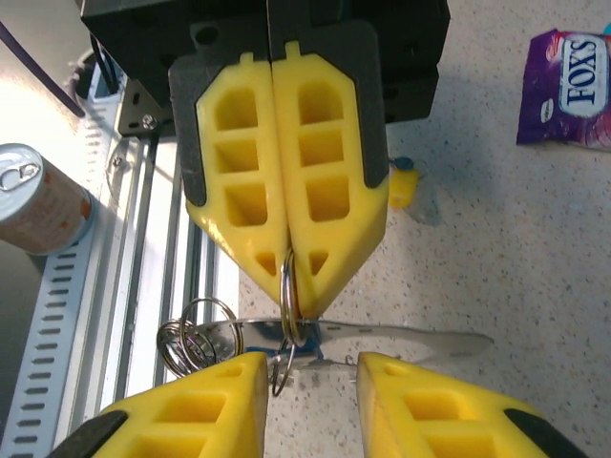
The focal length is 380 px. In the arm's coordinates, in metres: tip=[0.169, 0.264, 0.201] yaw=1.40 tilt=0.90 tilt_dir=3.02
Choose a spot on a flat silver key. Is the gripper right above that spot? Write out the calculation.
Flat silver key: at (400, 339)
Spot straight below the gripper: (327, 394)
Error right in the image ≈ 0.054 m
Error up in the image ≈ 0.038 m
Image right, in the arm's axes = (cos(yaw), sin(yaw)) = (cos(1.40), sin(1.40)) = (0.170, 0.985)
Image up, in the arm's axes = (-sin(yaw), cos(yaw)) = (-0.985, 0.170)
Move = error right * image right + error up * image up = 0.054 * (0.170, 0.985) + 0.038 * (-0.985, 0.170) = (-0.028, 0.060) m
Target = tip + move = (0.169, 0.264) + (-0.028, 0.060) = (0.141, 0.324) m
Length of the move = sqrt((-0.028)^2 + 0.060^2) = 0.066 m
Lined up (within 0.02 m)? 0.066 >= 0.02, so no
